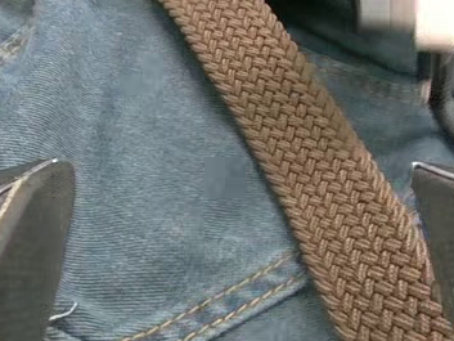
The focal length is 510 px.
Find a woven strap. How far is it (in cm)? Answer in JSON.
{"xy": [360, 242], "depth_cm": 14.7}
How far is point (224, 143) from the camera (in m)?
0.170
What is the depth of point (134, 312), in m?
0.137
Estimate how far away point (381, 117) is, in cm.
18.4
